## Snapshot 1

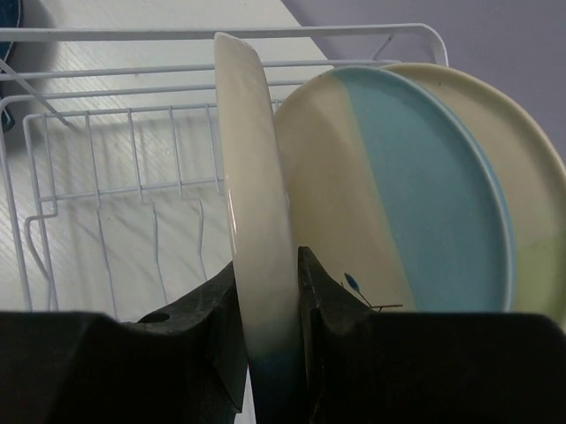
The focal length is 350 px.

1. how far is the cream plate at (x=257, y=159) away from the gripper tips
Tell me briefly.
roughly 6.2 centimetres
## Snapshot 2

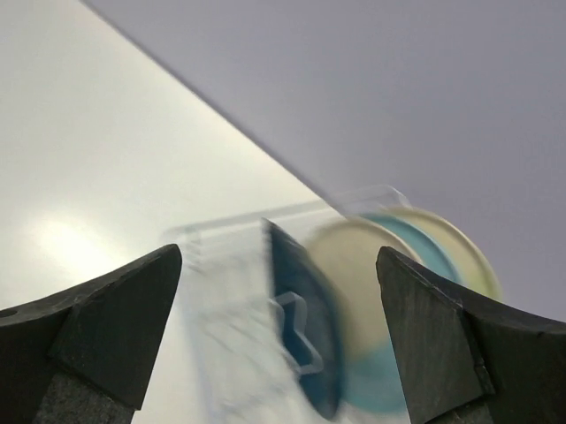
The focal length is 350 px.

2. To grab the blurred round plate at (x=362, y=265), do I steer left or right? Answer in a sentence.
The answer is right.
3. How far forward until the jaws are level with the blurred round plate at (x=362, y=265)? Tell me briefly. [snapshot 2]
About 11.2 centimetres along the axis.
